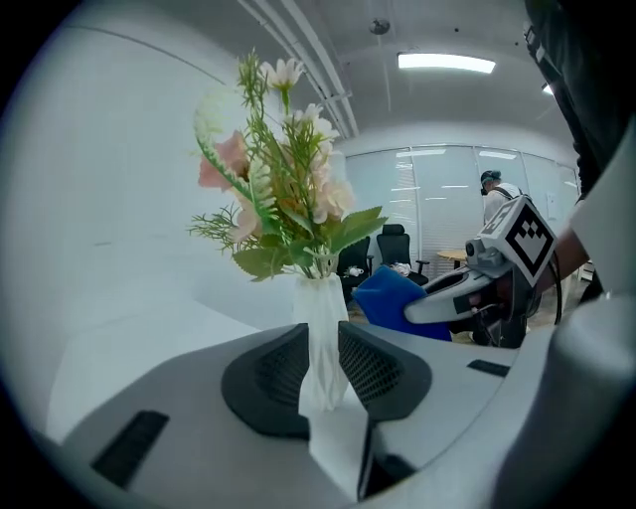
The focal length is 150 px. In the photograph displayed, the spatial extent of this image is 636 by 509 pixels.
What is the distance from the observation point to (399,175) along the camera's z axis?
6.270 ft

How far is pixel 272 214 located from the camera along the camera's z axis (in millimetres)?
95

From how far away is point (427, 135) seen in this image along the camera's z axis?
1606 mm

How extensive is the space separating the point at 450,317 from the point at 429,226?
2282mm

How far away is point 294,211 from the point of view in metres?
0.11

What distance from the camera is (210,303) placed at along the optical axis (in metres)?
0.68

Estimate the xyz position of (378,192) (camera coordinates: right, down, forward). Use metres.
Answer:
(0.866, -0.886, 2.083)

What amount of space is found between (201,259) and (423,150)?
281.0cm

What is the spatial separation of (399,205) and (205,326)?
2.39m

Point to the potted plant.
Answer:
(320,308)

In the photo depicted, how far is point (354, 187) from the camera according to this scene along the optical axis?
7.264ft

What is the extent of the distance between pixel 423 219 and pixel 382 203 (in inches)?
25.44

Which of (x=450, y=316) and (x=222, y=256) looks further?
(x=222, y=256)

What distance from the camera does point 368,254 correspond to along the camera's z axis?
2.17 m

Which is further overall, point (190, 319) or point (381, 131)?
point (381, 131)

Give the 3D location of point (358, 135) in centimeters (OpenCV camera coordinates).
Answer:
(61.3, -186.6, 203.2)

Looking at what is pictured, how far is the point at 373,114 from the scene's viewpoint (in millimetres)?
1861

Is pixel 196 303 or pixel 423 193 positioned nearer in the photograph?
pixel 196 303
